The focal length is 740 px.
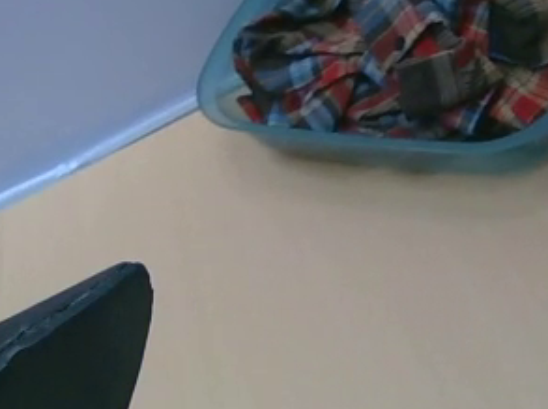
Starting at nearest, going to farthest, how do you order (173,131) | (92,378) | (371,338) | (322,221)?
1. (92,378)
2. (371,338)
3. (322,221)
4. (173,131)

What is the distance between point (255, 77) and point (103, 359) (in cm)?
57.2

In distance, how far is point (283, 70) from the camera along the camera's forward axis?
67.8 cm

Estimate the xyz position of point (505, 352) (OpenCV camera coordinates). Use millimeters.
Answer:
(155, 99, 481)

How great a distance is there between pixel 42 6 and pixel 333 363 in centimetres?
45.1

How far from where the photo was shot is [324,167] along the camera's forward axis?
66.8cm

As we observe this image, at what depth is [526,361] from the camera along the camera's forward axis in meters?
0.469

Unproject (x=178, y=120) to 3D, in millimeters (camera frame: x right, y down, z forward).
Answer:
(-99, -90, 810)

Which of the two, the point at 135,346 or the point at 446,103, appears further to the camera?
the point at 446,103

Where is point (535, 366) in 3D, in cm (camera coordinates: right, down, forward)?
(17.0, 10.6, 46.5)

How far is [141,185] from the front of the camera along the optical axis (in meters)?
0.765

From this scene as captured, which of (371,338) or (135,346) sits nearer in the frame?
(135,346)

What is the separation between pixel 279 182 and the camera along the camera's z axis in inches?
26.82

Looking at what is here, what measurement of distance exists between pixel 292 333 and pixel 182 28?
0.369 m

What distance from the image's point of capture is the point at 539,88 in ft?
1.777

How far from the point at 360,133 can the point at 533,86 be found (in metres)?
0.147

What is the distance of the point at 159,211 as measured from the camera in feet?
2.381

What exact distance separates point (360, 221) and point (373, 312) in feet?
0.298

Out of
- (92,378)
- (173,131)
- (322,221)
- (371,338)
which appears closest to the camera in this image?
(92,378)

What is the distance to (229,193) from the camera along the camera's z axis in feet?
2.300

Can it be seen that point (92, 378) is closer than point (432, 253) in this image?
Yes

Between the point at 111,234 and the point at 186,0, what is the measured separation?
24.5 cm

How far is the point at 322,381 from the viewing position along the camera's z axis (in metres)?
0.530
